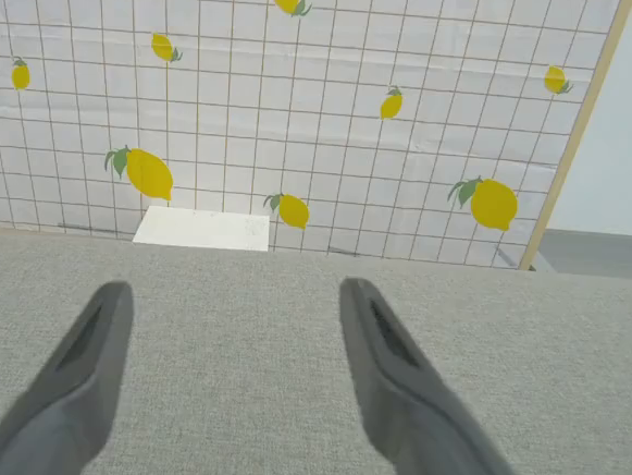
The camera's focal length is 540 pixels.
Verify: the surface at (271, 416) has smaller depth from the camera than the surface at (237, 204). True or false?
true
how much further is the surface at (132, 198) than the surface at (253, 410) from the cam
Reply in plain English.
Just about 63.4cm.
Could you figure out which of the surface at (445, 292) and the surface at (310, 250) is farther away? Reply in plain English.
Probably the surface at (310, 250).
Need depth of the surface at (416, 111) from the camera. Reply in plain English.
Around 87.1cm.
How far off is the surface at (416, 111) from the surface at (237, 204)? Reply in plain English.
Just about 32.2cm.
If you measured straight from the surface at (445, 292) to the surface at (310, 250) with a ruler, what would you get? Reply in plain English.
Straight line: 58.0cm.
